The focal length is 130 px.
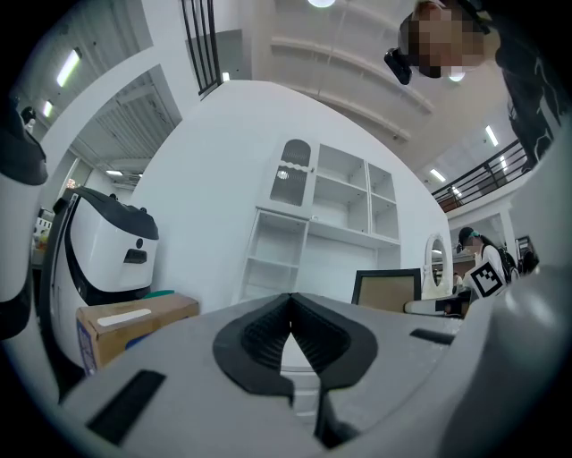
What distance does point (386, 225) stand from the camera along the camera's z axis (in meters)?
0.94

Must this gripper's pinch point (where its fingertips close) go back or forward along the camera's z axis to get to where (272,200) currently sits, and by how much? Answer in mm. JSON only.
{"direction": "forward", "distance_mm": 602}

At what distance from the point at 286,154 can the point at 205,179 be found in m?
0.69

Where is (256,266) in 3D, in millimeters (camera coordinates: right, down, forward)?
(-194, 250, 850)

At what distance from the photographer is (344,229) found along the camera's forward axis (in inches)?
29.46

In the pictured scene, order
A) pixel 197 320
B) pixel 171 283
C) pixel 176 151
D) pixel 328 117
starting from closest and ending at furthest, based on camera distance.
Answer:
pixel 197 320 → pixel 171 283 → pixel 176 151 → pixel 328 117

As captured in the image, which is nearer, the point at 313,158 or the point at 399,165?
the point at 313,158

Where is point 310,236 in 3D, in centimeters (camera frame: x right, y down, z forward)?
(17.2, 6.4, 96.3)

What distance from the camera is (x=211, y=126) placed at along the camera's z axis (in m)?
1.16

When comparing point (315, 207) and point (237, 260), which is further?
point (315, 207)

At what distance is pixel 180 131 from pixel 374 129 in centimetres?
436.7

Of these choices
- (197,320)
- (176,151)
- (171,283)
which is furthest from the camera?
(176,151)

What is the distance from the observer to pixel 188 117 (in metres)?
1.20

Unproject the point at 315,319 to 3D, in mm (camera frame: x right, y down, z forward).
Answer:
(18, 59, 76)

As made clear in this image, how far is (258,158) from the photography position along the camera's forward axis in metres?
1.07

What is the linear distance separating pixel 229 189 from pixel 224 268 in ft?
1.92

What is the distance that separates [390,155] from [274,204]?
71.42 inches

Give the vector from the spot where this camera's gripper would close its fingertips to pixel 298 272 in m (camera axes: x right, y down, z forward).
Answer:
(0.052, 0.167, 0.535)

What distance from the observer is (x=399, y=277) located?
234 millimetres

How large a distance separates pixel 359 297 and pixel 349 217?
0.85 meters

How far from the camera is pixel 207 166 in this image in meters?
1.01

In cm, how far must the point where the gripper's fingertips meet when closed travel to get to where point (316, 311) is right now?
3.4

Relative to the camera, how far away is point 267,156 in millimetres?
1086

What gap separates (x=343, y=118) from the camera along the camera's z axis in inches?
57.41

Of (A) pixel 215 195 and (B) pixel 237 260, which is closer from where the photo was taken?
(B) pixel 237 260

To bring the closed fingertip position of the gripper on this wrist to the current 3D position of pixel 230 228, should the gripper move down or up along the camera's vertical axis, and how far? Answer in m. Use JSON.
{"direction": "up", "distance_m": 0.048}

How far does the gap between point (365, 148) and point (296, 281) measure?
1641 millimetres
